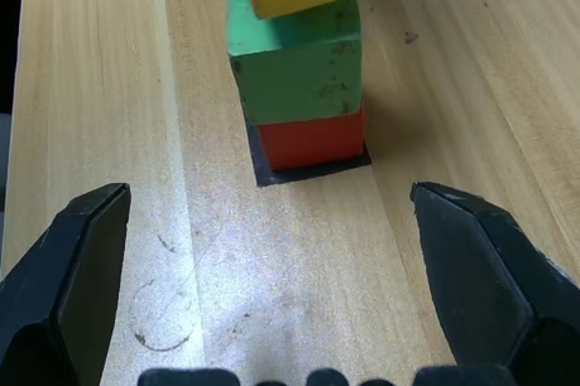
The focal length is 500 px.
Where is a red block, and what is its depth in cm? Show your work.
Pixel: (295, 144)
Edge pixels: (265, 149), (363, 130)
Apparent size = sqrt((363 - 265)**2 + (149 - 130)**2) = 100 px
Physical size ~ 3.9 cm
Depth = focal length * physical size / apparent size = 500 * 3.9 / 100 = 19.5 cm
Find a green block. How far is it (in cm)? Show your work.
Pixel: (295, 62)
Edge pixels: (228, 44), (360, 44)
Apparent size = 360 - 228 = 132 px
Physical size ~ 3.8 cm
Depth = focal length * physical size / apparent size = 500 * 3.8 / 132 = 14.4 cm
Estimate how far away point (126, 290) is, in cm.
20.8
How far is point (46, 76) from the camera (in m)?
0.275
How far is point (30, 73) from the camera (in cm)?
27.8
